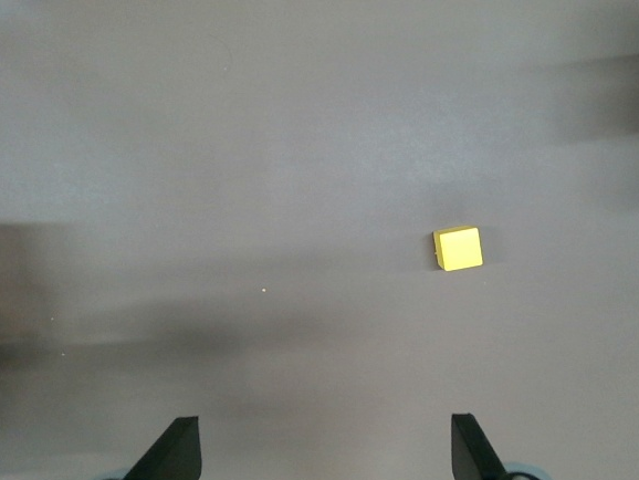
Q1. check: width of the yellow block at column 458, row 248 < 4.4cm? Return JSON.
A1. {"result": false}

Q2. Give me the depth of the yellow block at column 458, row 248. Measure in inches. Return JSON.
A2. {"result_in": 21.6}

